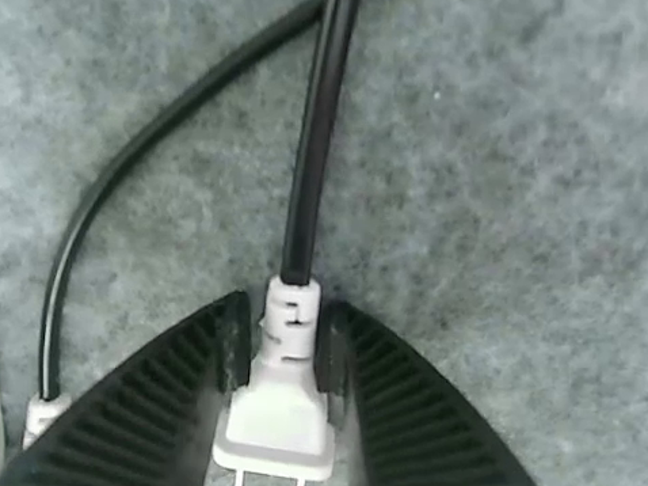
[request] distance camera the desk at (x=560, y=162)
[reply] ~4.4 inches
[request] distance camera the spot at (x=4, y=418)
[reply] ~5.6 inches
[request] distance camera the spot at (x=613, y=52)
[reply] ~4.1 inches
